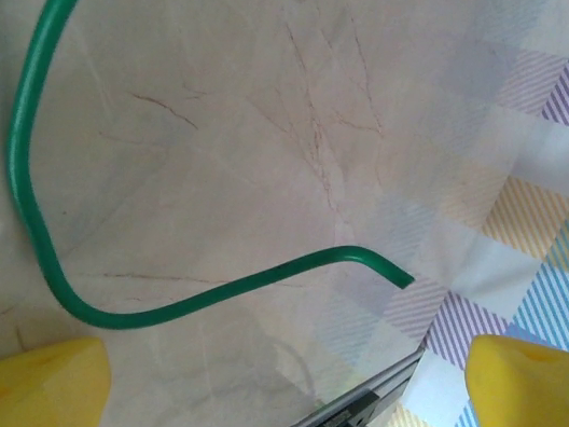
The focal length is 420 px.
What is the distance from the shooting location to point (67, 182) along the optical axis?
74mm

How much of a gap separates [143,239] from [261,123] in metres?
0.041

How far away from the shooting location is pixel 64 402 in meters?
0.078

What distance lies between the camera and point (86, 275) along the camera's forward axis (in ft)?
0.282

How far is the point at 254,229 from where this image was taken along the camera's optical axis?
0.417 ft

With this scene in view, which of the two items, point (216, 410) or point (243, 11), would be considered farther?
point (216, 410)

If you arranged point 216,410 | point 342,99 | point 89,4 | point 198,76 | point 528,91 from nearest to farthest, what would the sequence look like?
point 89,4 → point 198,76 → point 342,99 → point 216,410 → point 528,91

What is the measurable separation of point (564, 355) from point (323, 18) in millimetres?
93

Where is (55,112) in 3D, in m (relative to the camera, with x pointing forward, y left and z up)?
(0.067, 0.037, 0.016)

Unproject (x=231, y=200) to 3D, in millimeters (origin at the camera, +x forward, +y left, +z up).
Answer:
(112, 14, 4)

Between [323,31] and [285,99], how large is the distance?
0.069 feet

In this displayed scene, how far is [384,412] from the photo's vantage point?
0.525 metres

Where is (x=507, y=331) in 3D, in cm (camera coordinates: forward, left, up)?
(55.0, -28.8, -15.3)

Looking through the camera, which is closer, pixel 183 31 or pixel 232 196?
pixel 183 31

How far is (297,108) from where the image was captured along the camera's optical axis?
0.386 ft

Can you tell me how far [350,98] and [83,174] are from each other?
90 millimetres

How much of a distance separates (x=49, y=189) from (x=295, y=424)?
22.8 cm

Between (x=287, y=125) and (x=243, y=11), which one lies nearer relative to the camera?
(x=243, y=11)

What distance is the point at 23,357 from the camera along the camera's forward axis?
0.080 metres

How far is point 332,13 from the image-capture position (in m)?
0.111

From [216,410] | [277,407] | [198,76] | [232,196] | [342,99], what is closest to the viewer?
[198,76]

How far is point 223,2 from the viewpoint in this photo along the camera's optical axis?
0.271 feet

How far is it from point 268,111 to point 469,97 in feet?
0.585
